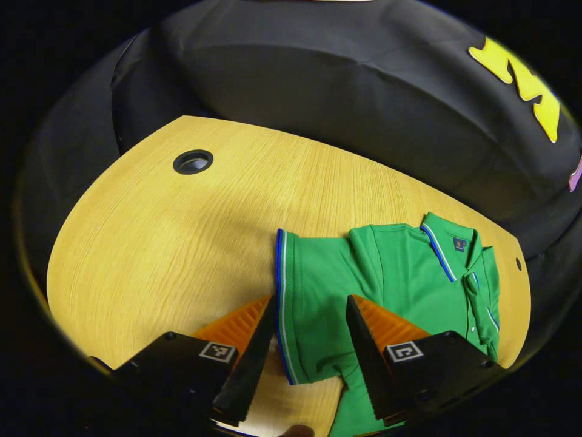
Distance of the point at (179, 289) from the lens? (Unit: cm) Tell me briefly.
The camera is 12.1 cm from the point at (179, 289).
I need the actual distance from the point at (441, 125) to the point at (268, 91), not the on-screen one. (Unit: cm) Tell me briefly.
It's about 30.1 cm.
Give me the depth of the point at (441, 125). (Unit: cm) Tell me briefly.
It's about 21.8 cm away.
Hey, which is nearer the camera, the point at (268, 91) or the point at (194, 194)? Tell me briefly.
The point at (194, 194) is closest.
